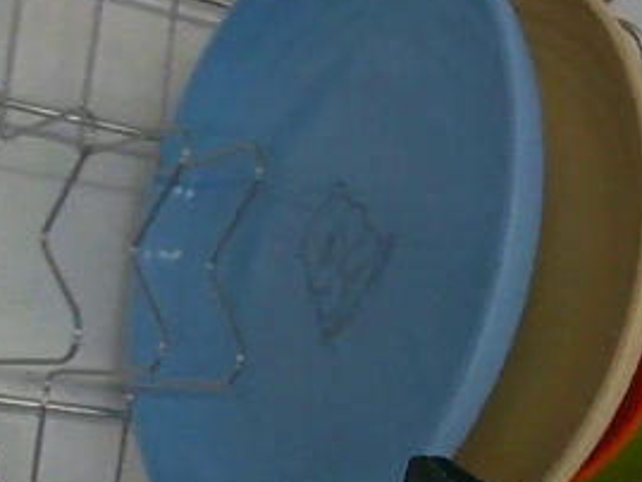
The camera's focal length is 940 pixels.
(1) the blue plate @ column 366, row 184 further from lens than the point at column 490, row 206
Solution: Yes
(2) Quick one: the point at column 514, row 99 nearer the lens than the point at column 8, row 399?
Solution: Yes
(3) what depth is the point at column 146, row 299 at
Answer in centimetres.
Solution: Approximately 34.0 cm
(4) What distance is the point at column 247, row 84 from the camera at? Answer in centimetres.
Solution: Approximately 32.9 cm
